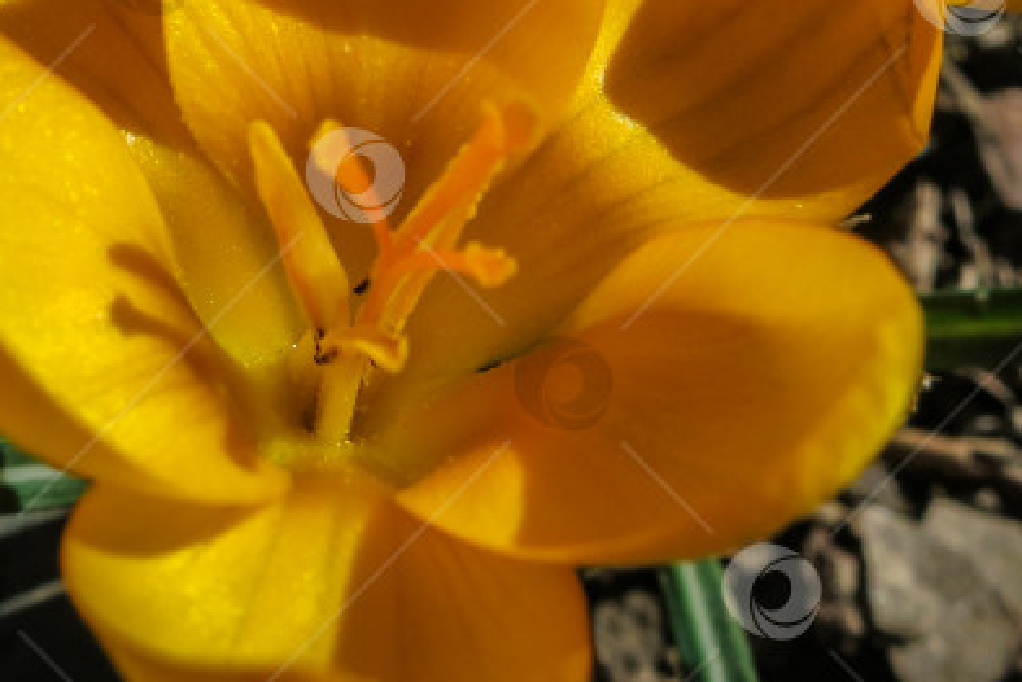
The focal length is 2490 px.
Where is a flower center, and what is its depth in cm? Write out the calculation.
Pixel: (395, 255)
Endpoints: (312, 431), (486, 105)
Size in the image = sqrt((486 - 312)^2 + (431 - 105)^2) = 370 px
Real size ≈ 1.5 cm
Depth = focal length * real size / size in the image = 2490 * 1.5 / 370 = 10.1 cm
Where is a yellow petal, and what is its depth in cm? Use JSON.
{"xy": [727, 66], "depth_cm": 10.8}
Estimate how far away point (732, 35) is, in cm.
10.8
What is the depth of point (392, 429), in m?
0.110
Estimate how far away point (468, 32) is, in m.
0.108
